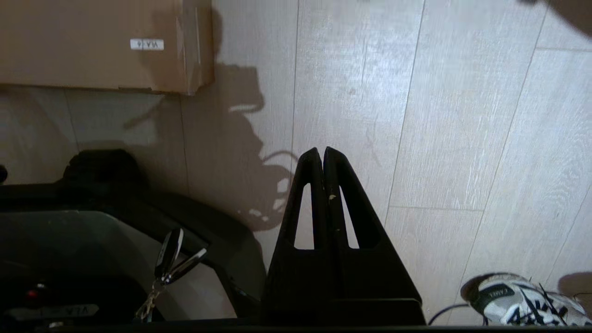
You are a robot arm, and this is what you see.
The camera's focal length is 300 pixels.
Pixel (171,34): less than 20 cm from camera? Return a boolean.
False
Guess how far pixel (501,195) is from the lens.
Its depth is about 60.3 cm.
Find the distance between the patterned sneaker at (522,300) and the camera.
Roughly 62.7 cm.
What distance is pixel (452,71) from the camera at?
Looks like 53.3 cm.
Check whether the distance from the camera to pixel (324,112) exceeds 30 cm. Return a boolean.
True
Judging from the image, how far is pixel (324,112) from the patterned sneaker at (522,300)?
Estimated: 58.0 cm.
